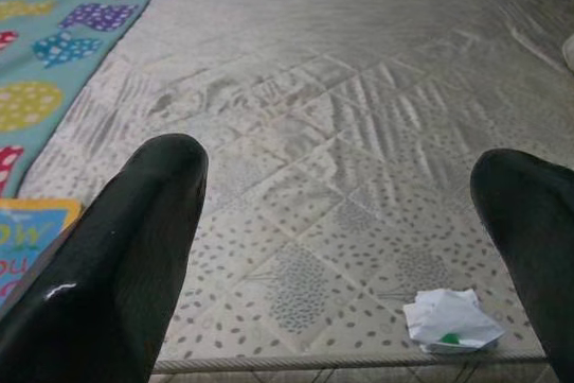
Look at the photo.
<question>What is the depth value of the paper wad? Tell me briefly.</question>
<answer>It's about 0.435 metres away.</answer>
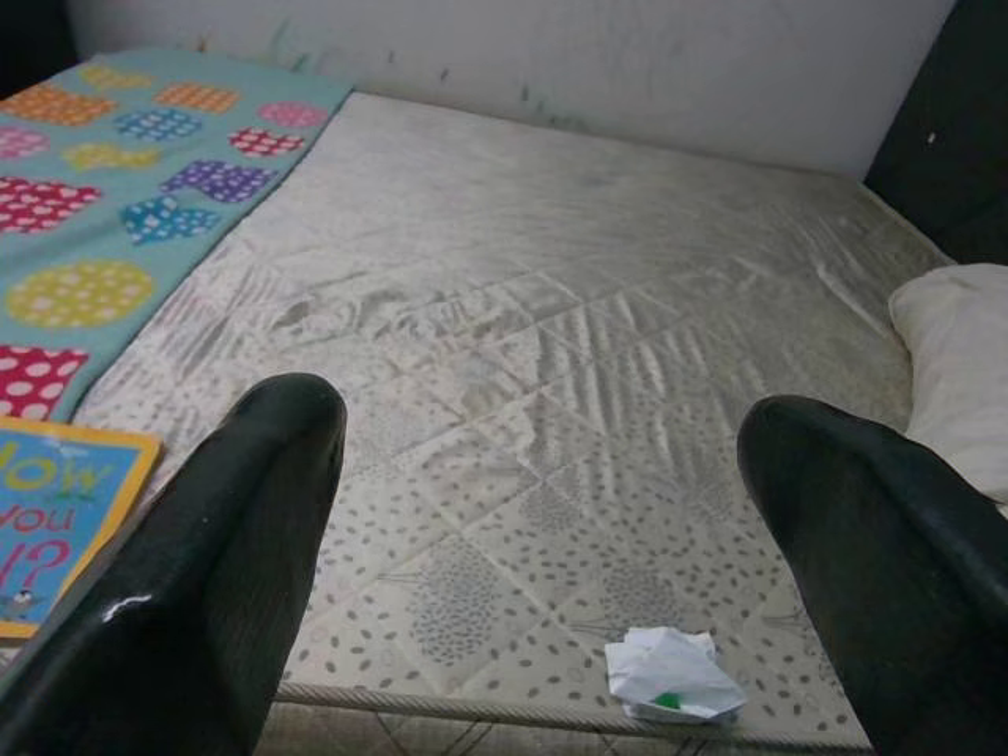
<question>What is the depth value of the tissue? Tell me briefly.</question>
<answer>It's about 0.434 metres away.</answer>
